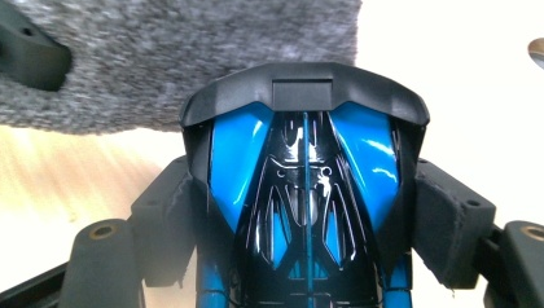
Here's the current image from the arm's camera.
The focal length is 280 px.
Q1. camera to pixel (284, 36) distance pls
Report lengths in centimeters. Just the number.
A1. 8.9

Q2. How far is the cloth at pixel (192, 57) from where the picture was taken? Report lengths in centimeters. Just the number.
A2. 9.0

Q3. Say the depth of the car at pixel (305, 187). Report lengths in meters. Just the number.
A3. 0.075

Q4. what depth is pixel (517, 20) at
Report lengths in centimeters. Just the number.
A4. 26.1

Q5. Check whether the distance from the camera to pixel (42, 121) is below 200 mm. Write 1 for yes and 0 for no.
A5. 1

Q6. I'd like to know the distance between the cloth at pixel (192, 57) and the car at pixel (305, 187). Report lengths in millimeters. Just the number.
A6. 54

